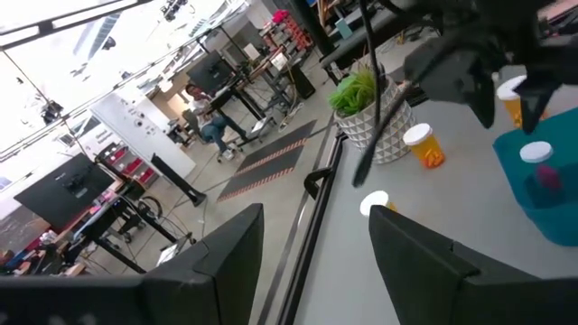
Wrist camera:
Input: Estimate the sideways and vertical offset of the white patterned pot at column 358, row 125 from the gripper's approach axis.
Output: Right 109 mm, down 57 mm
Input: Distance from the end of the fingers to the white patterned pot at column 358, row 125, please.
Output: 444 mm
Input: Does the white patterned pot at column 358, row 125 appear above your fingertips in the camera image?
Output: Yes
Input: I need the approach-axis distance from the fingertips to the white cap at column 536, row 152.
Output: 190 mm
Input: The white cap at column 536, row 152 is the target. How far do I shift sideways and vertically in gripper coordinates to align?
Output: Right 243 mm, down 34 mm
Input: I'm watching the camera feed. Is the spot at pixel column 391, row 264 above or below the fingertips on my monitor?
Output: Below
